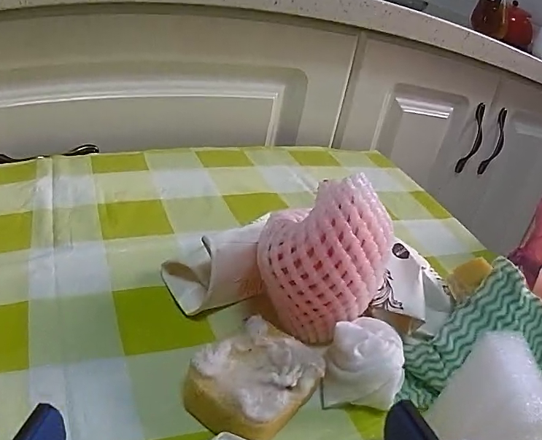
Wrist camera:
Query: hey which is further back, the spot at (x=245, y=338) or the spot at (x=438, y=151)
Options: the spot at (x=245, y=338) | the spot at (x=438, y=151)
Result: the spot at (x=438, y=151)
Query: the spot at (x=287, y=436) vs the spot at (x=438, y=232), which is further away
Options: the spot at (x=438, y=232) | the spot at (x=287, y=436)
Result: the spot at (x=438, y=232)
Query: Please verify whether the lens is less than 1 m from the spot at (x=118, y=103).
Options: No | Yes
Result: Yes
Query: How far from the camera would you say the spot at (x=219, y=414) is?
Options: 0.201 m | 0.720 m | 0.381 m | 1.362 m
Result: 0.201 m
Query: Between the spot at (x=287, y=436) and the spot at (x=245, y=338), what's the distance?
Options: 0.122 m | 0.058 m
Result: 0.058 m
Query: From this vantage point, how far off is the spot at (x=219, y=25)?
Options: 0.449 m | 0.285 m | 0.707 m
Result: 0.449 m
